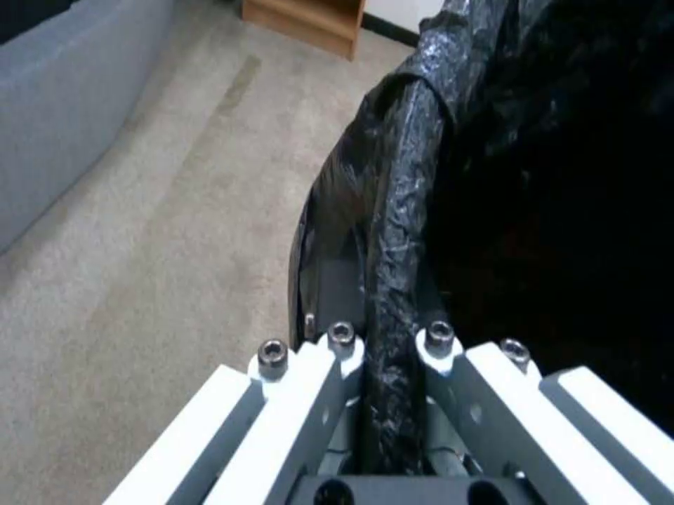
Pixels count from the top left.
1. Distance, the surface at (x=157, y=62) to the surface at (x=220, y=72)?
around 15.1 cm
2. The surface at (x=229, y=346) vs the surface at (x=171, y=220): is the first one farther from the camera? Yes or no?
no
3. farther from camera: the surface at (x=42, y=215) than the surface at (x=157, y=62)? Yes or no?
no
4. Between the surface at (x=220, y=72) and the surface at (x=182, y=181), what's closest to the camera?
the surface at (x=182, y=181)
